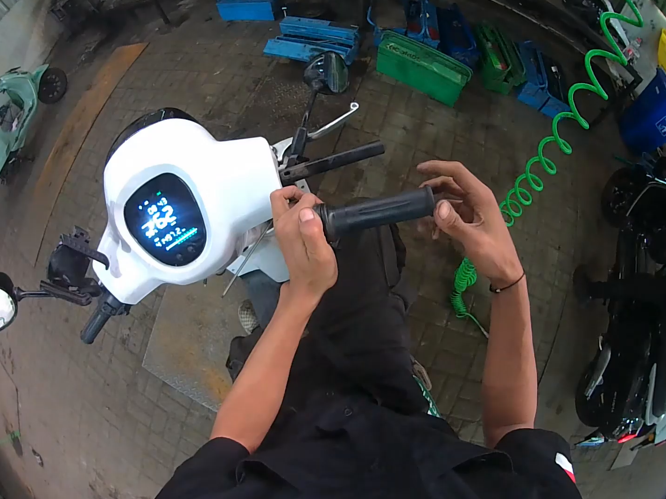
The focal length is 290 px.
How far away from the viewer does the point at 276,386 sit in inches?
13.93

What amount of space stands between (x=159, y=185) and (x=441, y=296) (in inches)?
50.96

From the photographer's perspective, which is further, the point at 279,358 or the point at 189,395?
the point at 189,395

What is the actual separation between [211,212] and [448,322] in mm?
1271

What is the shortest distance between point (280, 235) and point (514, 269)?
10.70 inches

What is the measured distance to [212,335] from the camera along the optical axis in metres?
1.31

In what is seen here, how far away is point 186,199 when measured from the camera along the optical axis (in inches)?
13.80

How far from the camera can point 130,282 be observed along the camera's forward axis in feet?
1.18

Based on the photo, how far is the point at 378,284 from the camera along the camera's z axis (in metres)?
0.53

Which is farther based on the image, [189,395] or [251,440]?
[189,395]

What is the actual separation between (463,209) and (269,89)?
1.64m

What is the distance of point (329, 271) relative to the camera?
32.7 cm

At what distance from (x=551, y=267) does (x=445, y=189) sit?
4.608 ft

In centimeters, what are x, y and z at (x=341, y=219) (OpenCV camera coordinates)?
(0.9, -3.3, 31.4)

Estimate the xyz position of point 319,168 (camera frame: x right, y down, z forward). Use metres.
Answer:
(-0.018, -0.114, 0.396)

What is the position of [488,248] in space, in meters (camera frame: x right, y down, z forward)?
(0.160, 0.000, 0.266)

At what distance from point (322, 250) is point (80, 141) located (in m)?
2.66

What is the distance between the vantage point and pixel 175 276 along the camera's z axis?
0.37 metres

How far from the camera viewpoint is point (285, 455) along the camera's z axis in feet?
0.98

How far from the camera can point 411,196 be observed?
0.983 feet
